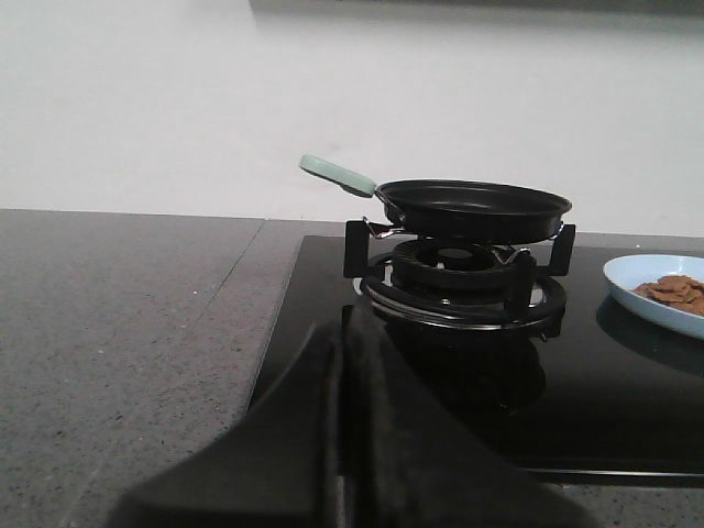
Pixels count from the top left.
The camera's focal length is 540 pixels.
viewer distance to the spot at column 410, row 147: 0.72m
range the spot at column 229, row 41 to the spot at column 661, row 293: 0.55m
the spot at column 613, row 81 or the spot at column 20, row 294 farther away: The spot at column 613, row 81
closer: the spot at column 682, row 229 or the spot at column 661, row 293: The spot at column 661, row 293
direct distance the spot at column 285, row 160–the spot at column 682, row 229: 0.56m
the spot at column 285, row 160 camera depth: 0.72m
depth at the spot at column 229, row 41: 0.68m
